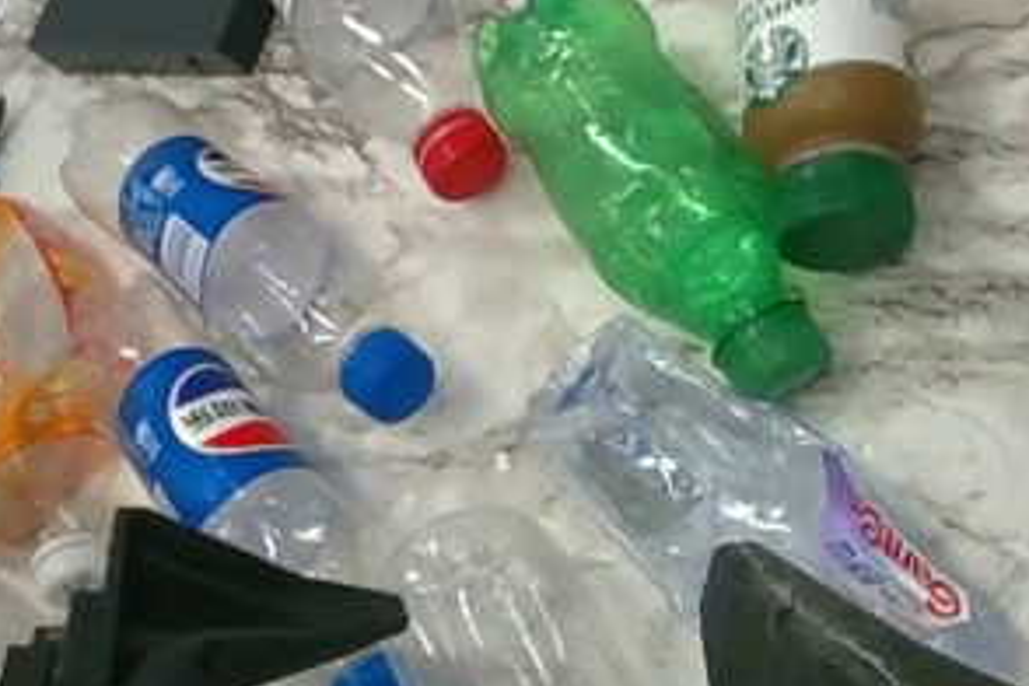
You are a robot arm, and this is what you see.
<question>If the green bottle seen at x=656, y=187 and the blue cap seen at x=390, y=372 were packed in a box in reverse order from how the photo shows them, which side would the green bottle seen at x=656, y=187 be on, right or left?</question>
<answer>left</answer>
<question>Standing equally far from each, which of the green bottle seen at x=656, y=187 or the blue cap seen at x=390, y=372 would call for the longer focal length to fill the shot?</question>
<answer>the blue cap</answer>
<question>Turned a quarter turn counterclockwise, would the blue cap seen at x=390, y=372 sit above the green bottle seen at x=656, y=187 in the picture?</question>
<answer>no</answer>
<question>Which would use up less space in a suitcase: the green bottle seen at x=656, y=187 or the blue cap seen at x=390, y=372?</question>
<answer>the blue cap</answer>
